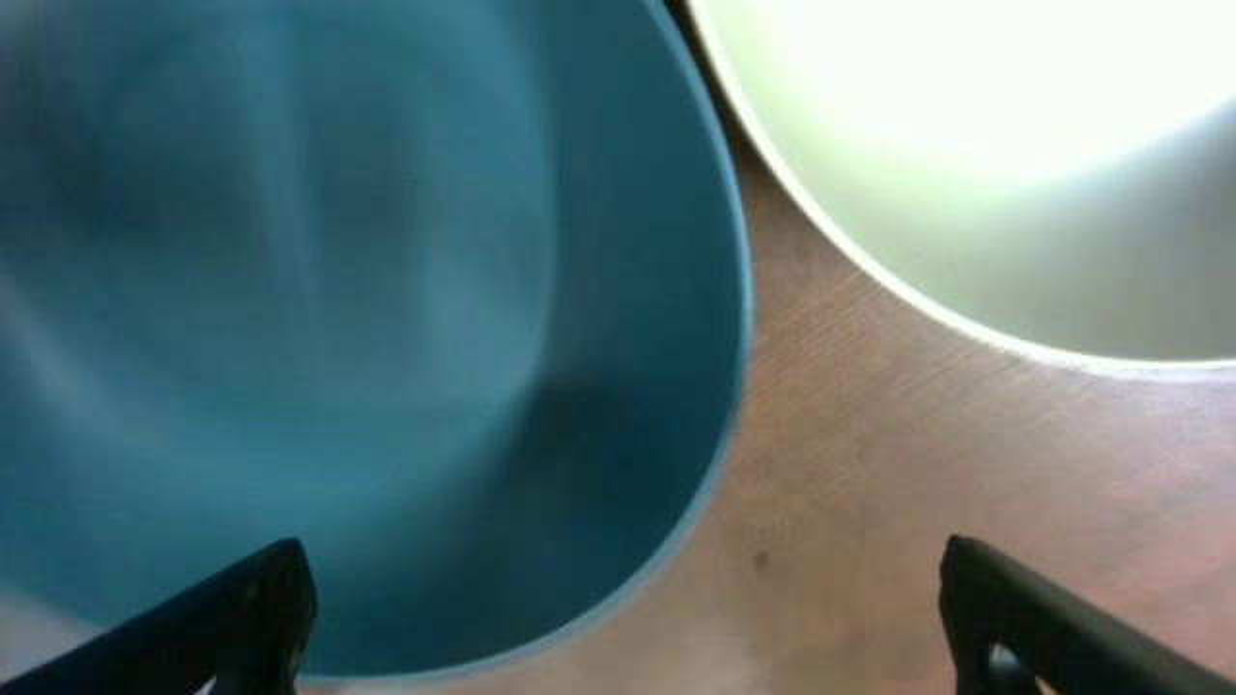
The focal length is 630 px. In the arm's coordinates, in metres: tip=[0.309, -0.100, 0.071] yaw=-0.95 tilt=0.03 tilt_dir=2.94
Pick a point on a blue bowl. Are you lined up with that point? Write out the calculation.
Blue bowl: at (375, 273)
Going straight down, the gripper lands at: (620, 359)
Offset right in the image ≈ -0.064 m
Offset up in the image ≈ 0.019 m
Image right, in the arm's axes = (cos(yaw), sin(yaw)) = (cos(-0.95), sin(-0.95)) = (0.582, -0.813)
Image up, in the arm's axes = (-sin(yaw), cos(yaw)) = (0.813, 0.582)
Move = offset right × image right + offset up × image up = -0.064 × (0.582, -0.813) + 0.019 × (0.813, 0.582) = (-0.022, 0.063) m
Target = tip + move = (0.309, -0.100) + (-0.022, 0.063) = (0.287, -0.037) m
Distance to move = √((-0.022)² + 0.063²) = 0.067 m
Lined up (within 0.02 m)? 0.067 ≥ 0.02, so no
